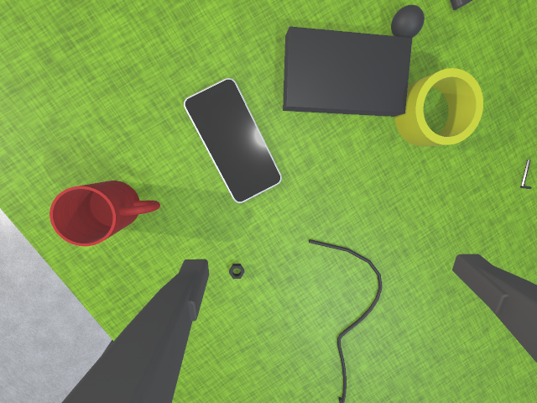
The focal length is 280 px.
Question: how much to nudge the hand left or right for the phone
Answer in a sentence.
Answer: It's 6.7 centimetres to the left.

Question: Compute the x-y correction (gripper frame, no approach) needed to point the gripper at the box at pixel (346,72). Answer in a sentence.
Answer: 8.2 centimetres to the right and 7.7 centimetres up should do it.

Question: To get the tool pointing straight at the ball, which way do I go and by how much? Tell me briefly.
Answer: 15.9 centimetres to the right and 13.7 centimetres up.

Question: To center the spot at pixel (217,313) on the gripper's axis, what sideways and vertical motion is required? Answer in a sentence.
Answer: Correction is 9.7 centimetres to the left and 25.4 centimetres down.

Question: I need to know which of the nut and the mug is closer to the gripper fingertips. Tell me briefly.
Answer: The nut.

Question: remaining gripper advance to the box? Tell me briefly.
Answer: Still 30.6 centimetres.

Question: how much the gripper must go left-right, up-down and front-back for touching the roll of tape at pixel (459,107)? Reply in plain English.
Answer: 25.4 centimetres to the right, 3.3 centimetres up and 32.2 centimetres forward in the hand's frame.

